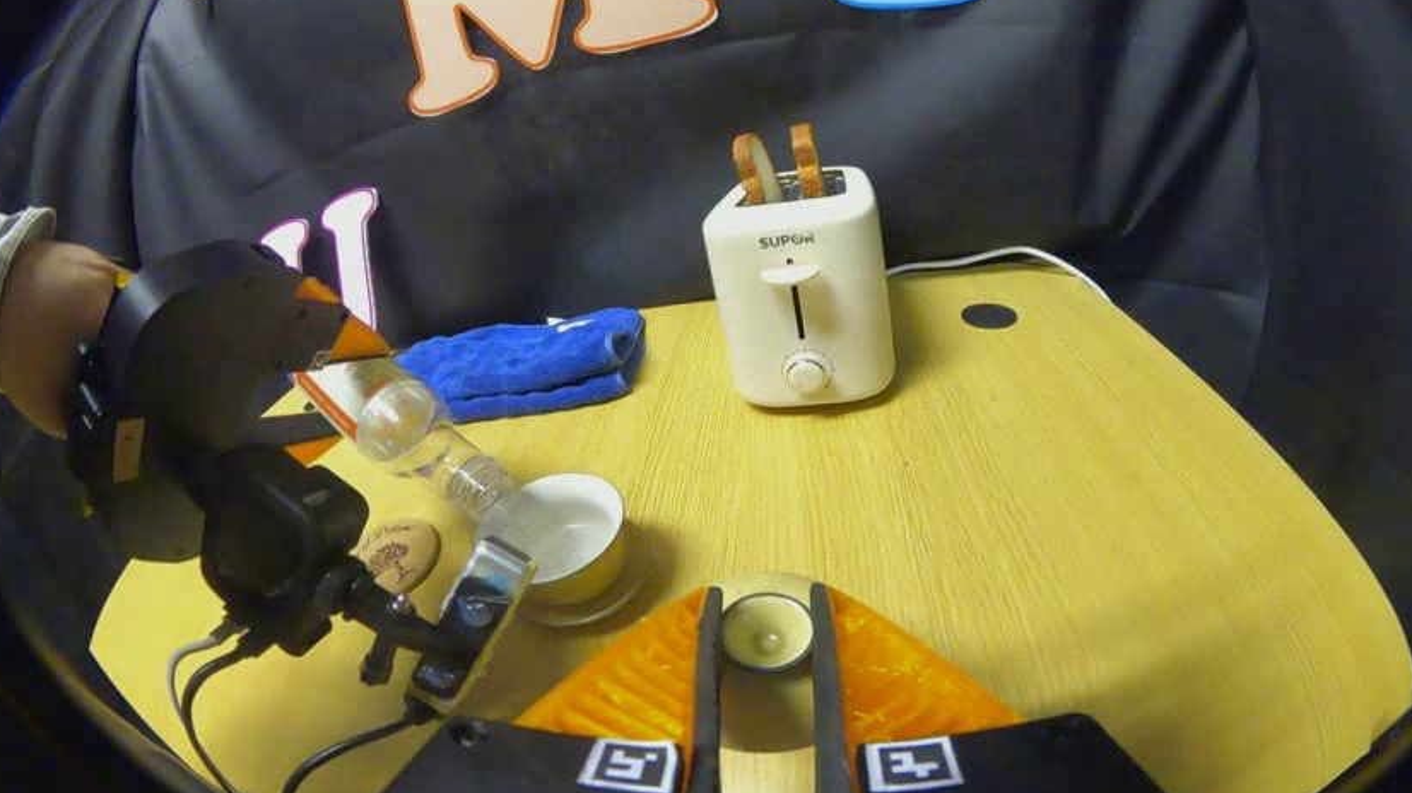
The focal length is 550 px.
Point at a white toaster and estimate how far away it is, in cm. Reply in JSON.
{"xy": [794, 250], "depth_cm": 35.2}
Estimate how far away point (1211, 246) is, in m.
0.520
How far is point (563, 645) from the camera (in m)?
0.240
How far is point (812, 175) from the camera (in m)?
0.419
